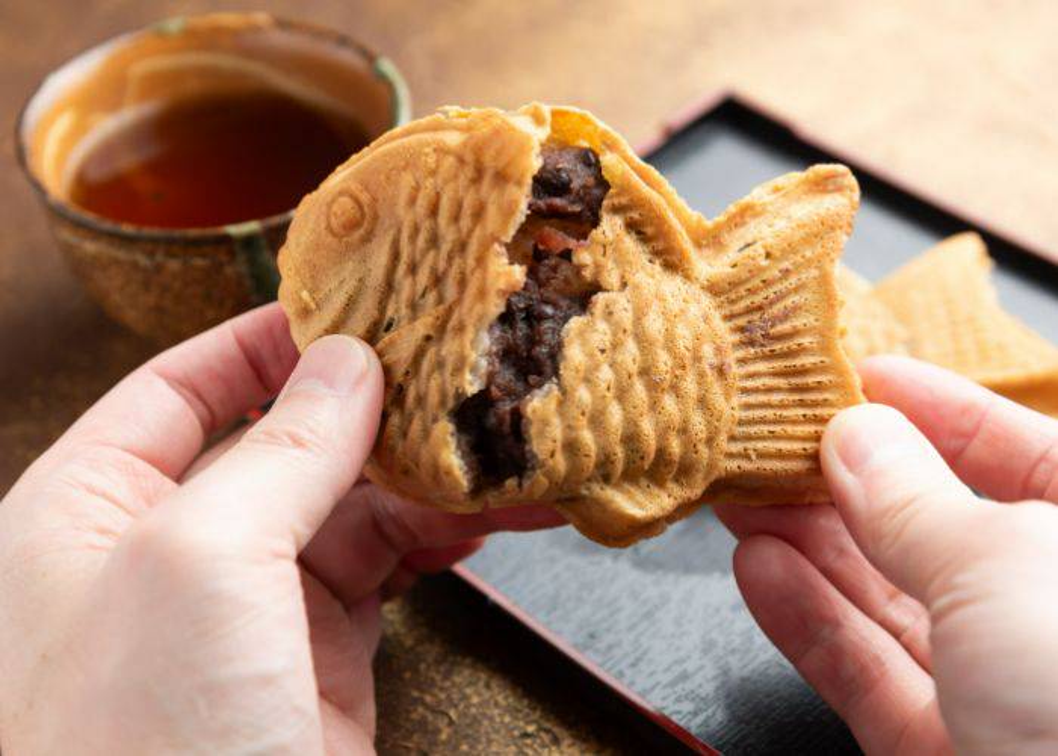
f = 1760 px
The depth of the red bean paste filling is 39 centimetres.
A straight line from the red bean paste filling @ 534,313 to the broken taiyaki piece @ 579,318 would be 1 centimetre long.
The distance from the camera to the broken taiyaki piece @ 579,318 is 38 centimetres.
